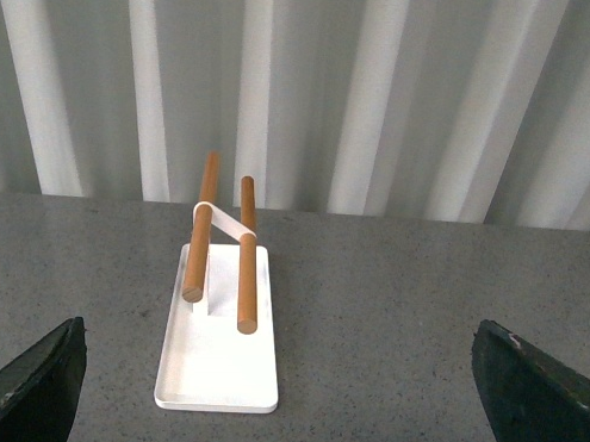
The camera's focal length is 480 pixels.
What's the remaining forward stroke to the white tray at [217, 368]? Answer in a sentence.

Moving straight along its axis, the tool tip reaches the level of the white tray at [217, 368] after 0.248 meters.

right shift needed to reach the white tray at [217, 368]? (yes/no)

No

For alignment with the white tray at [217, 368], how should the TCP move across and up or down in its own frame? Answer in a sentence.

To line the gripper up with the white tray at [217, 368] in its own frame, it should move 0.022 meters left and 0.260 meters down.

